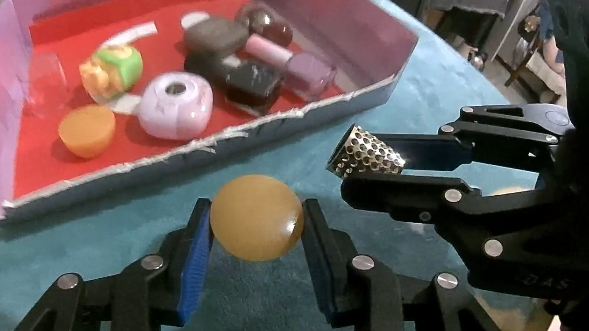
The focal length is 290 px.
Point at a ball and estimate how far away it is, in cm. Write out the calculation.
Position in the image: (256, 214)
Edges: (256, 174), (256, 261)
Span in the image = 261 - 174 = 87 px
True span ≈ 3.6 cm
Distance = focal length × true span / span in the image = 290 × 3.6 / 87 = 12.0 cm
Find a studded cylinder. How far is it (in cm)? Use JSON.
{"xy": [360, 151], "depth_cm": 12.3}
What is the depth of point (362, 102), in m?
0.198
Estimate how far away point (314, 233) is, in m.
0.098
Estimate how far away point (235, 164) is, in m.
0.174
